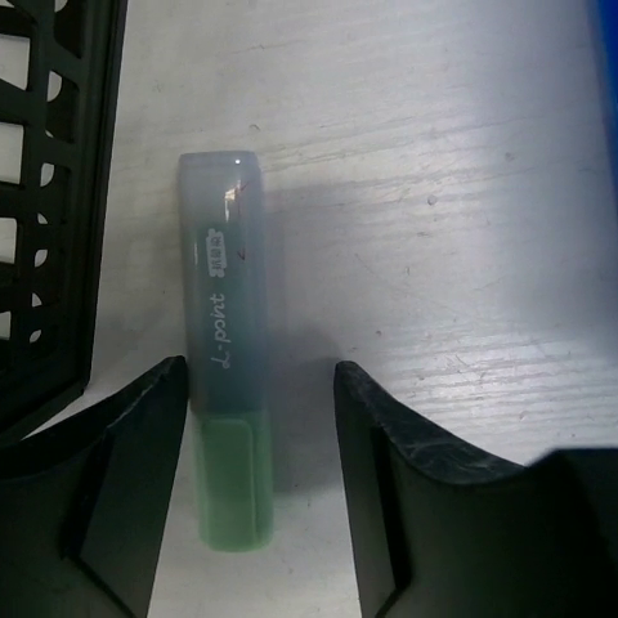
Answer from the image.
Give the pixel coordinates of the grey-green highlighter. (x=223, y=322)
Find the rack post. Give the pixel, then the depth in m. The camera can't see the rack post from here.
